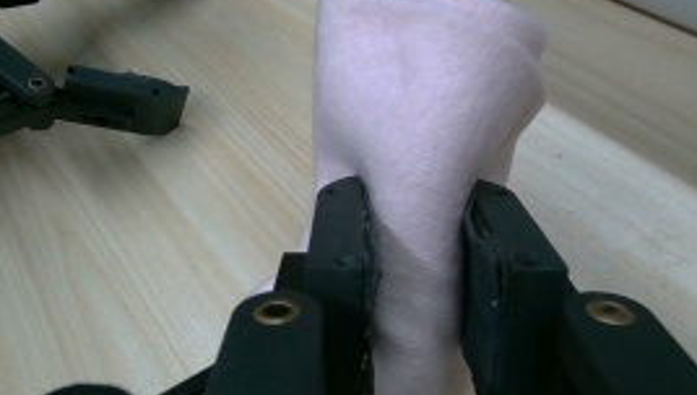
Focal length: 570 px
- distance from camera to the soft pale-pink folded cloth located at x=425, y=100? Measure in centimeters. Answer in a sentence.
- The distance from the camera to the soft pale-pink folded cloth located at x=425, y=100 is 9.0 cm.
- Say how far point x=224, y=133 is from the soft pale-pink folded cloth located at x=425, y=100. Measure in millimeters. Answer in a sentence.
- Measured in 3D, the distance from point x=224, y=133 to the soft pale-pink folded cloth located at x=425, y=100 is 133 mm.
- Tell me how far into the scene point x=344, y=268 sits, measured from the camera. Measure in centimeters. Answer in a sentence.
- Point x=344, y=268 sits 7.3 cm from the camera.
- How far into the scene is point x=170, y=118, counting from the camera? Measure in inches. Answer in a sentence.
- The range from the camera to point x=170, y=118 is 8.2 in.
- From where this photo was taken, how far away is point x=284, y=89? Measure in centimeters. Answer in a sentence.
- In camera coordinates, point x=284, y=89 has a depth of 21.0 cm.
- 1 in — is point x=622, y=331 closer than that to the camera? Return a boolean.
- false
